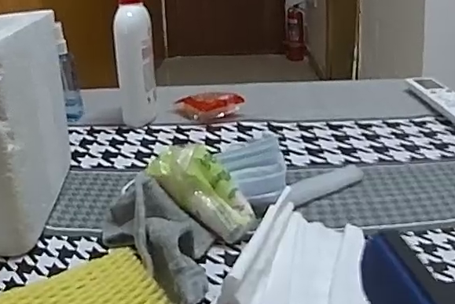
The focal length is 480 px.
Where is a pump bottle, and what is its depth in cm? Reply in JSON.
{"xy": [134, 62], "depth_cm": 56.3}
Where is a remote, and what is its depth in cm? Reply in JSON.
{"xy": [451, 101], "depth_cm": 52.6}
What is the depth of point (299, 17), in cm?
379.2
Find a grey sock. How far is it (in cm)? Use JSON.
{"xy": [160, 235], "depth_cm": 29.7}
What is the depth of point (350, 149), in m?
0.477
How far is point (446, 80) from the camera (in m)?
1.362
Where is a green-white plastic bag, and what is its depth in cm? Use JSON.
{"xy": [199, 188], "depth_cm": 34.7}
